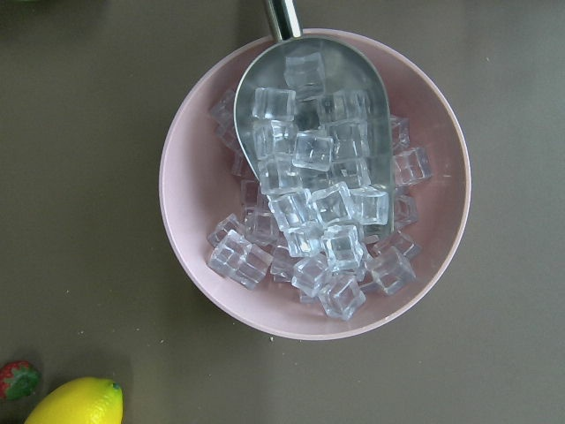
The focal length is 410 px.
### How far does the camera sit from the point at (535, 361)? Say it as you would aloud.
three hundred forty-nine millimetres

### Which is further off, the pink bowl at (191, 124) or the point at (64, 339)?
the point at (64, 339)

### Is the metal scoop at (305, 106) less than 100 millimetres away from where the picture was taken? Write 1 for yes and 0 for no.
0

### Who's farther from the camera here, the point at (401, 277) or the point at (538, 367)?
the point at (538, 367)

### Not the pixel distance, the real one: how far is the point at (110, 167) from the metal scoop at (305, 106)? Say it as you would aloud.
one hundred ninety-seven millimetres

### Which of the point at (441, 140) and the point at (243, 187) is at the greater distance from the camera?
the point at (243, 187)

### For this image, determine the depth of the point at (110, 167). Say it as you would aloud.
three hundred sixty-nine millimetres

